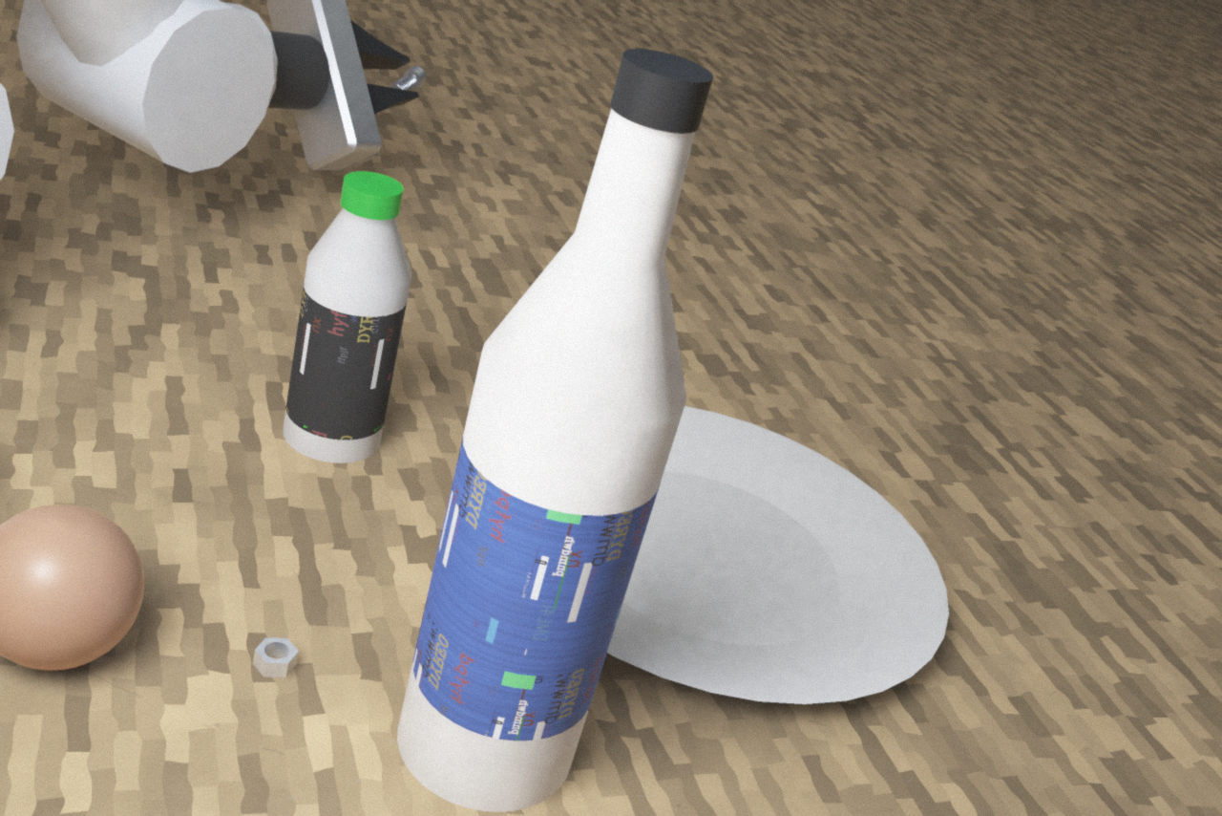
The ball at (x=65, y=587) from the surface at (x=516, y=670), distance? Spell it out. Answer: Eighteen centimetres
Quick check: how far is the plate at (x=776, y=574) from the bottle at (x=558, y=471)? Spell it out. Answer: Thirty centimetres
From the camera, how far is the surface at (x=516, y=670)? Spell it out. Answer: Fifty centimetres
Using depth, how far is the surface at (x=2, y=64) from the surface at (x=1211, y=727)? Spell it out. Answer: One hundred two centimetres
I'd like the distance from the camera to the ball at (x=65, y=587). Spell it out. Answer: Fifty-one centimetres
